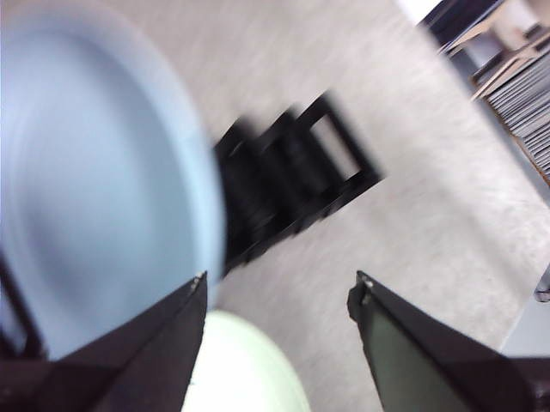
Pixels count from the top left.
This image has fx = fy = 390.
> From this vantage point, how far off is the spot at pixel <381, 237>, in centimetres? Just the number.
49.9
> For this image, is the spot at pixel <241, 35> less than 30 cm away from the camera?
No.
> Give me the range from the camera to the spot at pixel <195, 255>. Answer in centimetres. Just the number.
19.4
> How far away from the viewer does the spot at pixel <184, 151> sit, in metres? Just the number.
0.192
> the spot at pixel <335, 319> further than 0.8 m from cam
No.
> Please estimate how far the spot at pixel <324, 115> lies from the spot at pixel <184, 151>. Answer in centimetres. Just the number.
27.8
